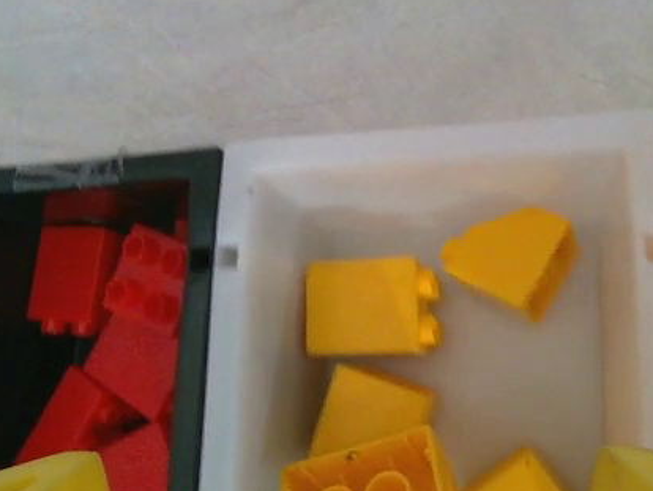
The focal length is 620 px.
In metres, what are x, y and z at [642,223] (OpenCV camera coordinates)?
(0.075, -0.005, 0.145)

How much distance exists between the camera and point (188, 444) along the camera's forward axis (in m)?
0.171

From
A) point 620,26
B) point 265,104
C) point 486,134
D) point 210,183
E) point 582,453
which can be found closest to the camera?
point 486,134

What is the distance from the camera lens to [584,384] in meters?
0.211

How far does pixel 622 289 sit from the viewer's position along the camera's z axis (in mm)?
164

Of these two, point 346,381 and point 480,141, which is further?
point 346,381

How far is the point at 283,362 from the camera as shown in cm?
19.9

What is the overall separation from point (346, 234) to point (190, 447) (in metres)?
0.102

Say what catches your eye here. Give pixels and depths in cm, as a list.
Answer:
- white bin (439, 141): 16.6 cm

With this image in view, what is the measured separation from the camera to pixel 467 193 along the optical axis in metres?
0.188

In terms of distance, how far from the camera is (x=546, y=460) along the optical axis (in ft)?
0.689

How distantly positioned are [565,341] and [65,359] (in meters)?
0.208

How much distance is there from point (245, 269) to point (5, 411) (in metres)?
0.135

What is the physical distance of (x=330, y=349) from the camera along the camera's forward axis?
0.209 m

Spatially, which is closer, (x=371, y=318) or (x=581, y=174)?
(x=581, y=174)

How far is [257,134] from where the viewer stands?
275 mm

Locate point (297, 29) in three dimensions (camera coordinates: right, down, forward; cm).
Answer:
(-1.3, -9.7, 28.0)

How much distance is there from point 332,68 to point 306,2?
0.037m
